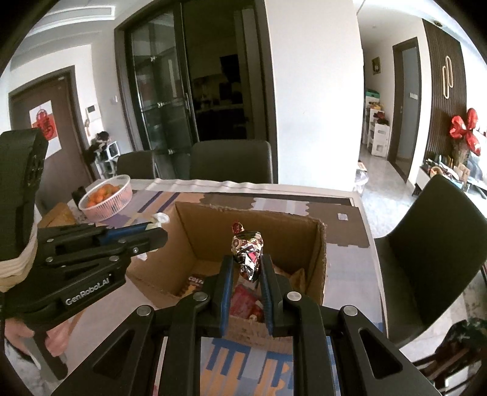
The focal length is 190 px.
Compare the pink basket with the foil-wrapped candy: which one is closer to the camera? the foil-wrapped candy
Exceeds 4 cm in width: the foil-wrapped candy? nope
